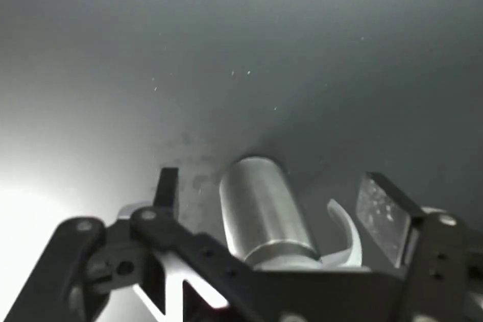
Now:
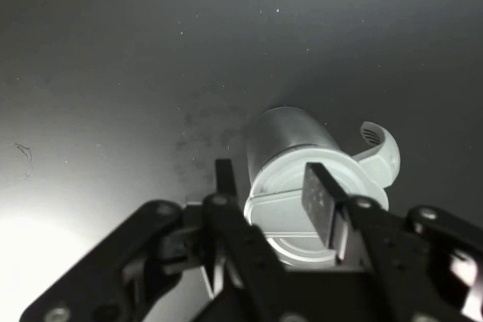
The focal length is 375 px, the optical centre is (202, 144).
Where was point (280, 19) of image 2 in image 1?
[252, 78]
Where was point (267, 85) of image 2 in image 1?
[238, 137]
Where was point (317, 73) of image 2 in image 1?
[284, 128]
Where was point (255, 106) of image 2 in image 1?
[226, 155]
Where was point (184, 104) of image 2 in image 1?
[159, 152]
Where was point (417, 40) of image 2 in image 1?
[373, 102]
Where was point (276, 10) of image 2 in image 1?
[250, 70]
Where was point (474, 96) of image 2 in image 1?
[416, 150]
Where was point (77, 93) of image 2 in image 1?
[50, 139]
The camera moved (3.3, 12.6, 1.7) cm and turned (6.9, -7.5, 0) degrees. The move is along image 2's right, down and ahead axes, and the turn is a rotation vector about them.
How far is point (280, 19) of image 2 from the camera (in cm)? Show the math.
In image 1: (252, 78)
Lens distortion: small
Without the rotation = (252, 78) rotated by (-6.9, 7.5, 0) degrees = (302, 123)
Shift in y = 123 - 19 = 104 px
Pixels from centre = 123 - 144 = -21 px
Depth = (focal length * move down - pixels from centre * move ahead) / shift = (375 * 12.6 - (-21) * 1.7) / 104 = (4725 - (-35.7)) / 104 = 4760.7 / 104 = 45.8 cm
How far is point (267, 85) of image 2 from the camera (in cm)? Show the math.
In image 1: (238, 137)
Lens distortion: small
Without the rotation = (238, 137) rotated by (-6.9, 7.5, 0) degrees = (289, 183)
Shift in y = 183 - 85 = 98 px
Pixels from centre = 183 - 144 = 39 px
Depth = (focal length * move down - pixels from centre * move ahead) / shift = (375 * 12.6 - 39 * 1.7) / 98 = (4725 - 66.3) / 98 = 4658.7 / 98 = 47.5 cm
